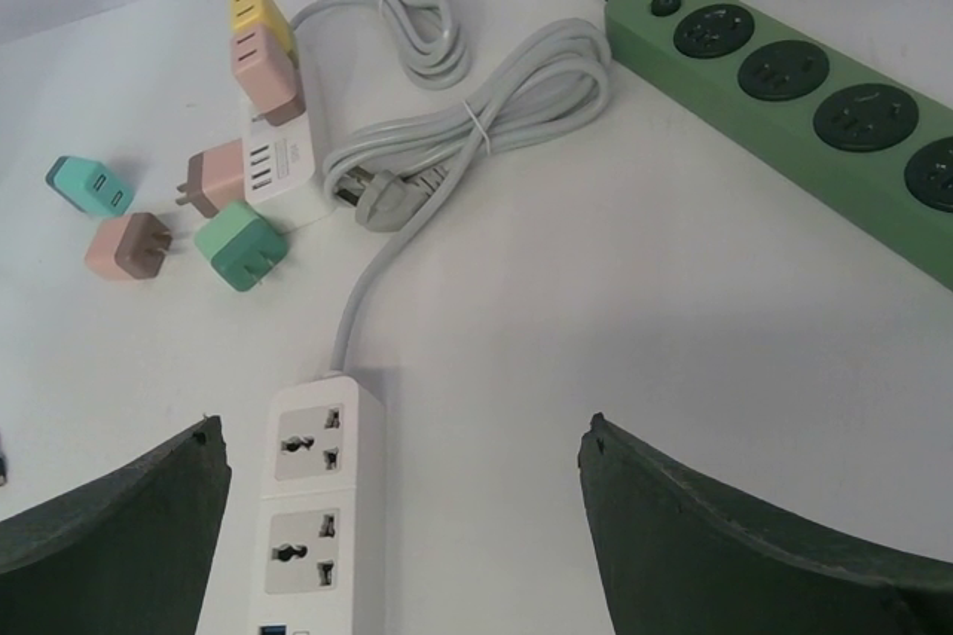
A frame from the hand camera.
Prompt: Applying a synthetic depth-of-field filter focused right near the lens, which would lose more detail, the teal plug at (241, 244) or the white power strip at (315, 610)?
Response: the teal plug

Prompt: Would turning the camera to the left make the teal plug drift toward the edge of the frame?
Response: no

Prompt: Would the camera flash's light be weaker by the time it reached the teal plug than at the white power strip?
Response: yes

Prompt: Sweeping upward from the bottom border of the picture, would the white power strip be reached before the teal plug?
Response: yes

